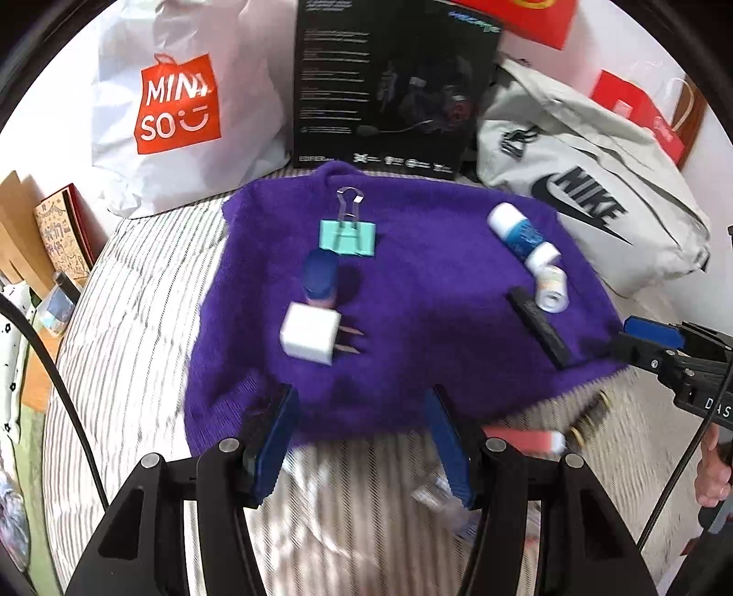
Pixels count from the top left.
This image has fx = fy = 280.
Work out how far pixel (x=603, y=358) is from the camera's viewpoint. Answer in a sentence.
The camera is separated from pixel (x=603, y=358) by 19.5 centimetres.

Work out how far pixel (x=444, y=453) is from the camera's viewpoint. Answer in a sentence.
The camera is separated from pixel (x=444, y=453) by 8.5 centimetres.

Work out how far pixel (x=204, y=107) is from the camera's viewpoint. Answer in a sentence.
The camera is separated from pixel (x=204, y=107) by 15.1 centimetres.

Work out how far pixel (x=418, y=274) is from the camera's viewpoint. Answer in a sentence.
The camera is separated from pixel (x=418, y=274) by 21.8 centimetres.

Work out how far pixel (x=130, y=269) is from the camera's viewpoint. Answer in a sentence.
The camera is separated from pixel (x=130, y=269) by 20.0 centimetres.

